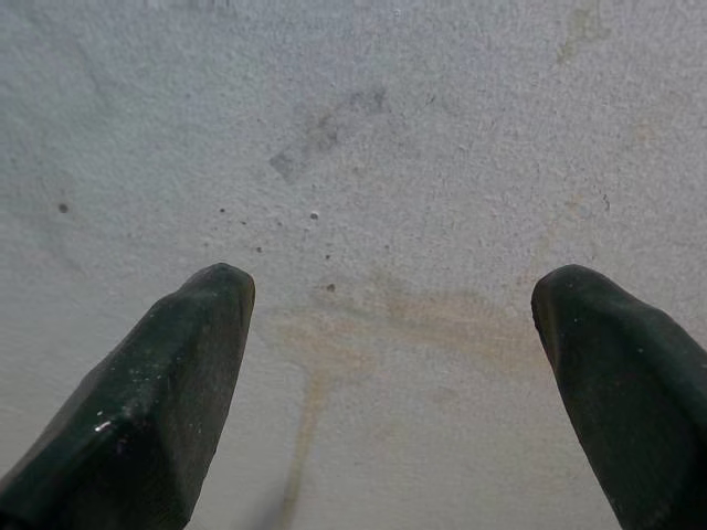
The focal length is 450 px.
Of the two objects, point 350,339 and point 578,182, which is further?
point 350,339

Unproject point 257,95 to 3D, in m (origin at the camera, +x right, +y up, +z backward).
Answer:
(-0.031, 0.055, -0.150)

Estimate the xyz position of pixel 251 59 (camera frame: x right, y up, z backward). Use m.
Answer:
(-0.032, 0.065, -0.145)

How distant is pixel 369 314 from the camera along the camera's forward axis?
0.192 metres

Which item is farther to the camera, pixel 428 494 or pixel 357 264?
pixel 428 494

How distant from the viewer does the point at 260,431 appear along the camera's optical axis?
229 millimetres

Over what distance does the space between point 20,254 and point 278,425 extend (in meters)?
0.138

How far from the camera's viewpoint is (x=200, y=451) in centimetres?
7.4

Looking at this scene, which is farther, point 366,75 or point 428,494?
point 428,494

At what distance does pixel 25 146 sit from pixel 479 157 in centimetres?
16.3

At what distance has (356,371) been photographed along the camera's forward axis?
0.683ft

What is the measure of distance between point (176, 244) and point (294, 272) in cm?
4.8

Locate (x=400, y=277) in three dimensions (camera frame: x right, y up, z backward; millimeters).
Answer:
(20, -7, -183)

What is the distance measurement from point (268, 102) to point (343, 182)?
37 mm

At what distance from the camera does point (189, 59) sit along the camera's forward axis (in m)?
0.145

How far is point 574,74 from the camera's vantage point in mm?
142

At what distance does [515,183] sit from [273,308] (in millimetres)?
109

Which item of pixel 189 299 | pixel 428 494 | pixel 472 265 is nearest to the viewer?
pixel 189 299

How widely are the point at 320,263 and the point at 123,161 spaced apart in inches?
3.22

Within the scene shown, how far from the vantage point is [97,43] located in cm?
14.5

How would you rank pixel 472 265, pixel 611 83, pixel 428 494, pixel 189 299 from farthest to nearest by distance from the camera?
pixel 428 494 > pixel 472 265 > pixel 611 83 > pixel 189 299

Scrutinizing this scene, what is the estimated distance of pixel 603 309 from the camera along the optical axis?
0.078 metres

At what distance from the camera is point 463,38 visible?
139mm
